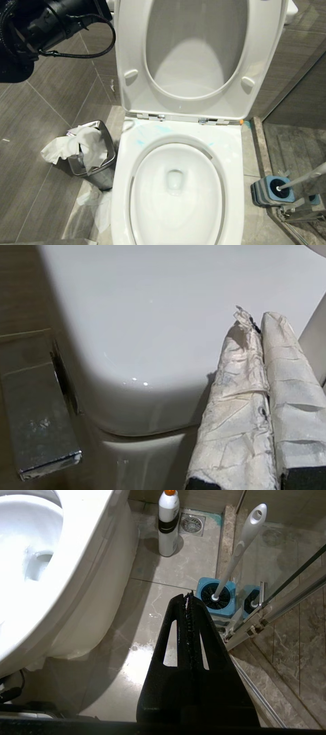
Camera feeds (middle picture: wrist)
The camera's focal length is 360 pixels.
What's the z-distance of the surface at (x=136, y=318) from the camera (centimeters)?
I'd say 14.7 cm.

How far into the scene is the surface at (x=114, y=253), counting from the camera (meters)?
About 0.193 m.

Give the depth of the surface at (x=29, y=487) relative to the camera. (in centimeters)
59.9 cm, roughly.

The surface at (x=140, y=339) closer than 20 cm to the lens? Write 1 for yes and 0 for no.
1

